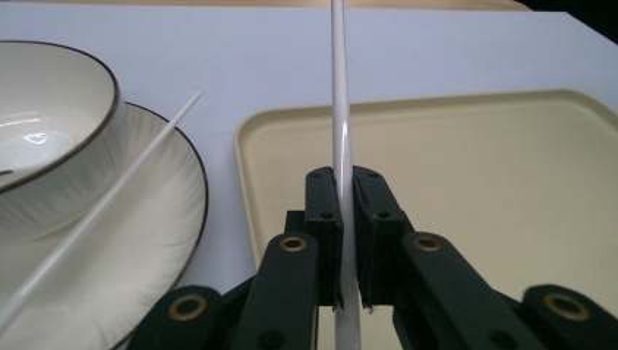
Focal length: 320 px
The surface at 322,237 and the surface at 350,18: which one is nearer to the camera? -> surface at 322,237
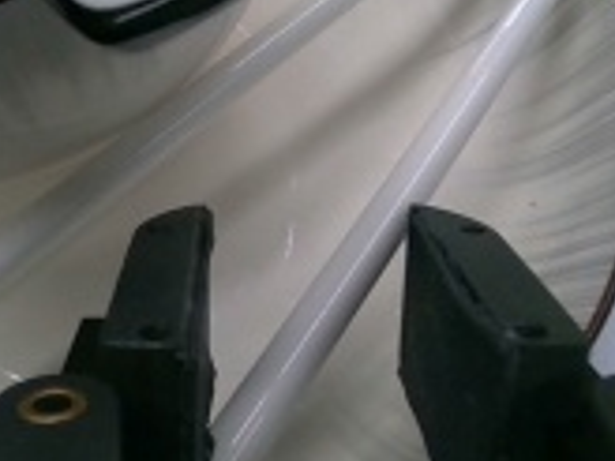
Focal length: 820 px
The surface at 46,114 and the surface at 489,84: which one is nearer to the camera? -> surface at 46,114
